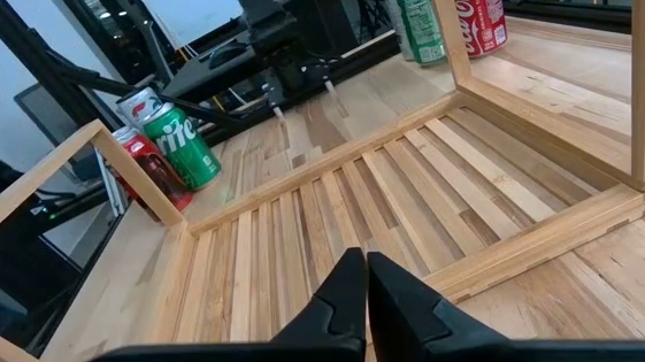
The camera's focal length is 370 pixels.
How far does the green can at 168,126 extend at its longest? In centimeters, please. Roughly 12.1 cm.
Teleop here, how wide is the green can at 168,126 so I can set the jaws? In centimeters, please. Roughly 5.4 cm.
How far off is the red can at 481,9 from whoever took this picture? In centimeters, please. Roughly 47.4 cm.
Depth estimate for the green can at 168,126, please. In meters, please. Roughly 0.516 m.
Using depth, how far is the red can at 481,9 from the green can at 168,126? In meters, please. Roughly 0.446 m.
